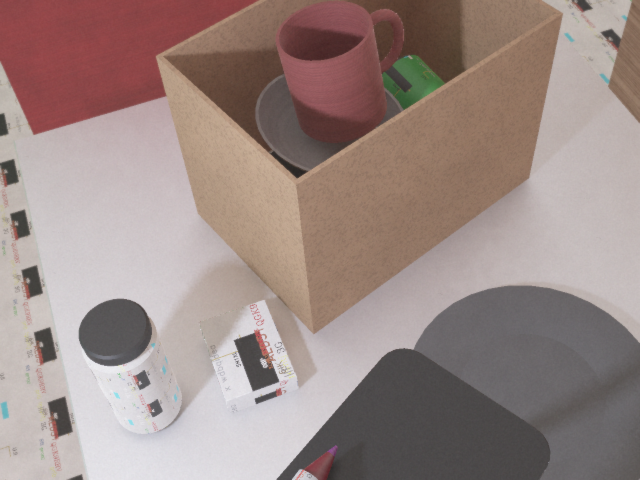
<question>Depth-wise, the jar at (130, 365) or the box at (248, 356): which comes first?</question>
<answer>The jar</answer>
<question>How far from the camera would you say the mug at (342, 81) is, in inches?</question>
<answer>29.1 in</answer>
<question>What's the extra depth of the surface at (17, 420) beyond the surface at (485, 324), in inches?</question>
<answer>30.8 in</answer>
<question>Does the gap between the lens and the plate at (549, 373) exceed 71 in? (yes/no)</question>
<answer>No</answer>
